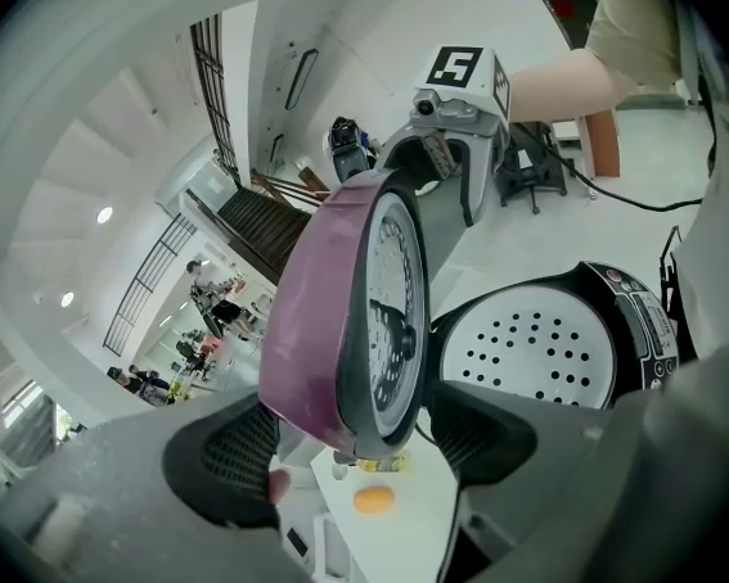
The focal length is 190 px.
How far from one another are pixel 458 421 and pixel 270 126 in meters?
4.449

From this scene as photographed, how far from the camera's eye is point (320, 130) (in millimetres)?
3038

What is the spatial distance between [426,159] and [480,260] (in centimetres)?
148.4

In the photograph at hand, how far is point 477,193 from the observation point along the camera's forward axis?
0.134 meters

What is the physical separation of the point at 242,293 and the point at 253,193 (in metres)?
3.288

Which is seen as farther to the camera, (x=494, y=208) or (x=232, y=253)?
(x=232, y=253)

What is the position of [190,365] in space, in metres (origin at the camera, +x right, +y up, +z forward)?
(-4.352, -1.903, 3.661)

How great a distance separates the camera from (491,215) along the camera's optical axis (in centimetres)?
165.6

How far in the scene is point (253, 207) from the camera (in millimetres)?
4033

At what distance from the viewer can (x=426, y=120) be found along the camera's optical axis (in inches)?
6.40

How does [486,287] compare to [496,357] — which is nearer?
[496,357]

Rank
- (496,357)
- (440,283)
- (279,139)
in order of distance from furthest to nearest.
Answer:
(279,139)
(440,283)
(496,357)

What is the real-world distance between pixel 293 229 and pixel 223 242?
5.571 feet

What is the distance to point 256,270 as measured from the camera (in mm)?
2256

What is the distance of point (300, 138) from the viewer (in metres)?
3.485

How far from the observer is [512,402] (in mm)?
51

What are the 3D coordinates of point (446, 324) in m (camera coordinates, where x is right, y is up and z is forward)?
(0.144, -0.057, 0.324)

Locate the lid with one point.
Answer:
(322,312)
